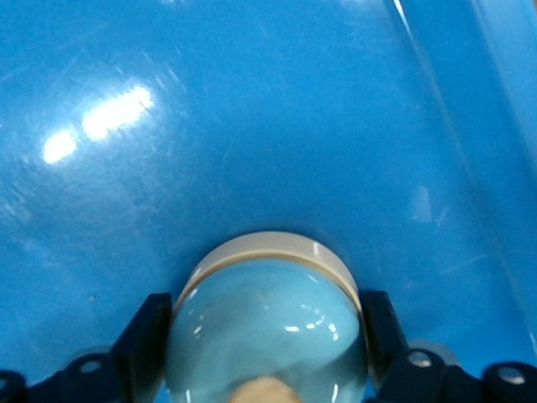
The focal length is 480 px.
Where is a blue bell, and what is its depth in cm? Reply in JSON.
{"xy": [267, 333], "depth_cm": 12.2}
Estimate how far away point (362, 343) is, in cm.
13.2
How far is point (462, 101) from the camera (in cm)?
13.4
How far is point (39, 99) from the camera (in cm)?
15.2
